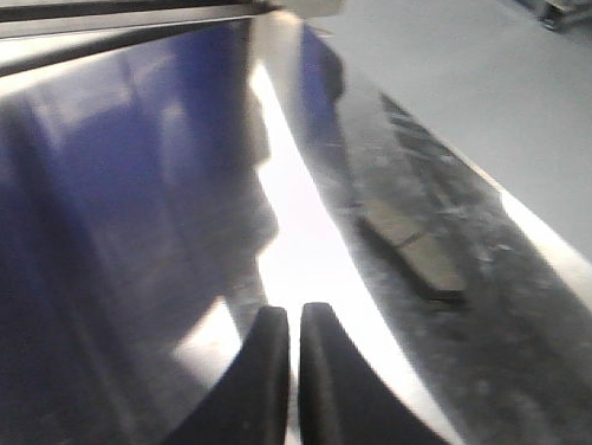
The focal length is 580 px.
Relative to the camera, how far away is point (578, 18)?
2417 millimetres

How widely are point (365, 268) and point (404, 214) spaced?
67mm

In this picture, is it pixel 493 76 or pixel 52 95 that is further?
pixel 493 76

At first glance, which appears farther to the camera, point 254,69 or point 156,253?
point 254,69

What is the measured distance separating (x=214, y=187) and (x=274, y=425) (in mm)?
395

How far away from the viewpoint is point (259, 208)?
1.491ft

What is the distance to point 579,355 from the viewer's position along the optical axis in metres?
0.410

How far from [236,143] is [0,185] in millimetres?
185

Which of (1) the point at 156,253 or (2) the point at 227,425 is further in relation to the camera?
(1) the point at 156,253

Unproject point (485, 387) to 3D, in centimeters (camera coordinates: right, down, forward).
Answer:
(12.1, 10.6, 38.3)

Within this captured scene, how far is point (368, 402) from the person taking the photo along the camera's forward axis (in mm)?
81

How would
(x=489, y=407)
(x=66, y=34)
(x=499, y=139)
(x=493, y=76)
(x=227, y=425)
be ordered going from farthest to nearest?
(x=493, y=76), (x=499, y=139), (x=66, y=34), (x=489, y=407), (x=227, y=425)

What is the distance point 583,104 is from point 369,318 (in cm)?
195.2

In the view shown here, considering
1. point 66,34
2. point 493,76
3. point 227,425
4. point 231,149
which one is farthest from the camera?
point 493,76

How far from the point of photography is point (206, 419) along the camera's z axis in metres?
0.077

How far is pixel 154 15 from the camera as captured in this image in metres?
0.606

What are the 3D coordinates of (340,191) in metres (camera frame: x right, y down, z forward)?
(0.037, -0.026, 0.482)

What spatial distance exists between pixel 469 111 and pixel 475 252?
62.32 inches

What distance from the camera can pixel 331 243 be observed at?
0.442 meters

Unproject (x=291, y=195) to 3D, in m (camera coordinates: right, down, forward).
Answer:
(-0.004, -0.021, 0.469)

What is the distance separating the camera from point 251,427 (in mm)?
74

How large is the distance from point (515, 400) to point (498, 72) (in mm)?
1936

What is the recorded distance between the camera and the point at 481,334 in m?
0.409
